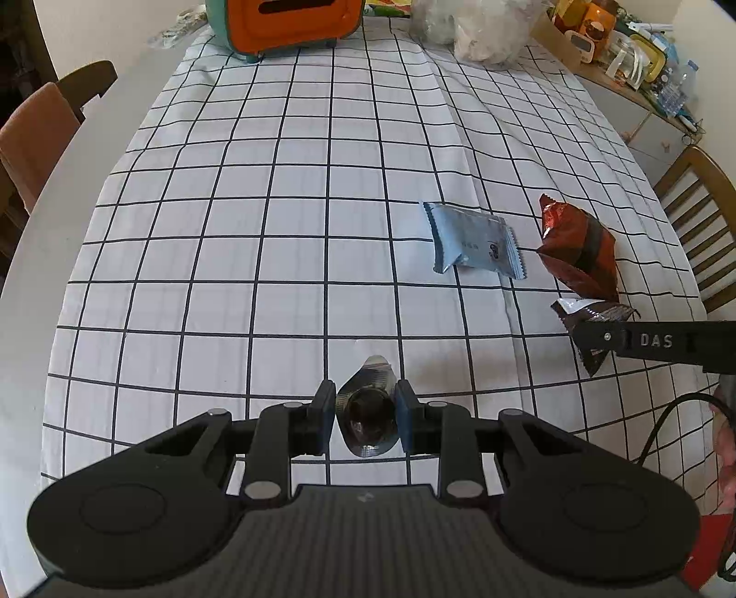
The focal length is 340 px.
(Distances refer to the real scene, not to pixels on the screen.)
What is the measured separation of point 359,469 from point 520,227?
0.763ft

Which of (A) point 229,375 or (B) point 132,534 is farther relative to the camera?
(A) point 229,375

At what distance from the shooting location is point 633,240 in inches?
11.62

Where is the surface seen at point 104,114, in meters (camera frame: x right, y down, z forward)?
(-0.327, -0.241, 0.287)

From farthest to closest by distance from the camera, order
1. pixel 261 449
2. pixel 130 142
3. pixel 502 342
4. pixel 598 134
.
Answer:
pixel 598 134 → pixel 130 142 → pixel 502 342 → pixel 261 449

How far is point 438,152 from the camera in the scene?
0.975 feet

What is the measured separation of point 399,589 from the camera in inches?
1.49

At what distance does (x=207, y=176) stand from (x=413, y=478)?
0.28 m

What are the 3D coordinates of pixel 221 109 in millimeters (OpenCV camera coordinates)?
(-149, -207, 296)

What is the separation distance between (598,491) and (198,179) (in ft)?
1.02

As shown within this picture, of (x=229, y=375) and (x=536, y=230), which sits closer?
(x=229, y=375)

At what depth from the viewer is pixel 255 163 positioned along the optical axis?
265mm

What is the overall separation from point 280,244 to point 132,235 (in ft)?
0.41

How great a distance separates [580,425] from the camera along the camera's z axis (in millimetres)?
206

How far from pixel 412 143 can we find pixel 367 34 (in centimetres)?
29.1

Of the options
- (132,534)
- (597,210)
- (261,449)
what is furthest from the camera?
(597,210)

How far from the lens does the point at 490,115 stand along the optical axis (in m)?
0.34

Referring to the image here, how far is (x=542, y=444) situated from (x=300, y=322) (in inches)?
6.48

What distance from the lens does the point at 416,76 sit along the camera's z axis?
363 millimetres

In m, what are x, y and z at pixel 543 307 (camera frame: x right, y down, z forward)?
(0.139, 0.001, 0.242)

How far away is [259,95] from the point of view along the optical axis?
12.22 inches

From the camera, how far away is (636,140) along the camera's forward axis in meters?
0.60

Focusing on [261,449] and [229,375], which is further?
[229,375]
